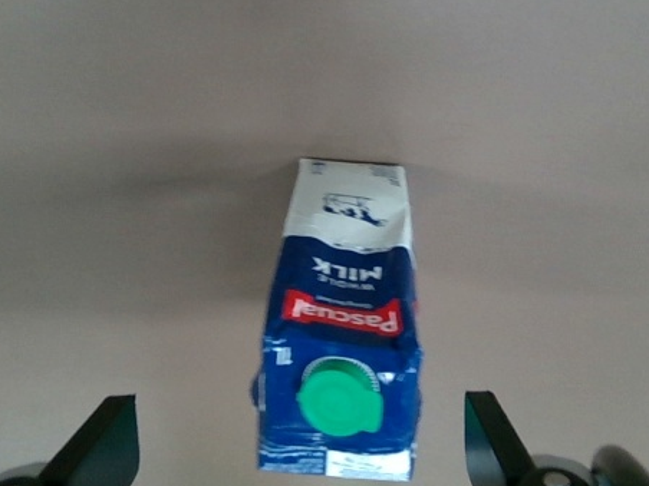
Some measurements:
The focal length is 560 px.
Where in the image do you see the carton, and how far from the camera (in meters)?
(x=343, y=327), 0.249 m
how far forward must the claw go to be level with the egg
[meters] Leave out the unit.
No egg visible.
